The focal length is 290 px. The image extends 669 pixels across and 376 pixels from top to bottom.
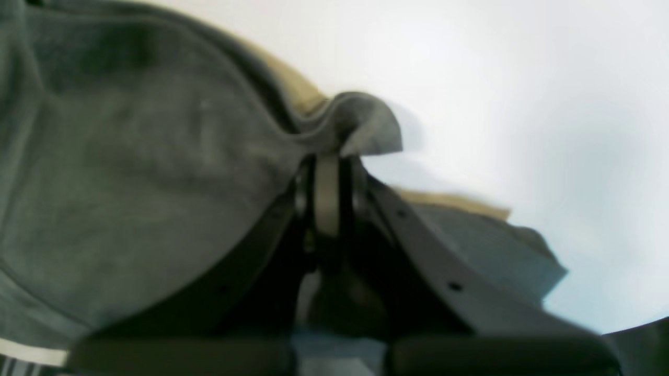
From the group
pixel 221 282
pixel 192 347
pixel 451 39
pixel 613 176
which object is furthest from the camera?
pixel 613 176

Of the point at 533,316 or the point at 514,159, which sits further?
the point at 514,159

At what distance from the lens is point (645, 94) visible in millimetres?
105

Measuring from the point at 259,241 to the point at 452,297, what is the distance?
47 millimetres

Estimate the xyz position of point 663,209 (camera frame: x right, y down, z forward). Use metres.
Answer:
(0.166, 0.011, 0.141)

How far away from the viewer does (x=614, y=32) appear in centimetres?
9.2

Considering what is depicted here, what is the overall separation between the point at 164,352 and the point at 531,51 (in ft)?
0.41

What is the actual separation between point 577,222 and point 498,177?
62 millimetres

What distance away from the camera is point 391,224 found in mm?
78

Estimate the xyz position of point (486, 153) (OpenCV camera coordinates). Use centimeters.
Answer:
(6.2, -1.5, 11.7)

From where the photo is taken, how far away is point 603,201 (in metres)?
0.14

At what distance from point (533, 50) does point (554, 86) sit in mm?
17

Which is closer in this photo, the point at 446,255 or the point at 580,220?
the point at 446,255

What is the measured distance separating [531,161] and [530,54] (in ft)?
0.15

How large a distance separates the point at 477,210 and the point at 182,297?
12.5 cm

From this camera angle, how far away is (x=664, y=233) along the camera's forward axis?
0.502ft

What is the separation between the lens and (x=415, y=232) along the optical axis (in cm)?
7.5

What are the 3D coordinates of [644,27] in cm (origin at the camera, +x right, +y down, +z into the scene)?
(10.1, -5.3, 9.1)

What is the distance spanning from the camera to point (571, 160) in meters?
0.12

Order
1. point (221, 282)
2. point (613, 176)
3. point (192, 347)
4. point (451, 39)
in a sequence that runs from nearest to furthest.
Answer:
point (192, 347), point (221, 282), point (451, 39), point (613, 176)

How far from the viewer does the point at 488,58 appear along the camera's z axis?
96 millimetres

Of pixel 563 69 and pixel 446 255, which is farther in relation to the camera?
pixel 563 69

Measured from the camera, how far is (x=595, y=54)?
0.313 feet
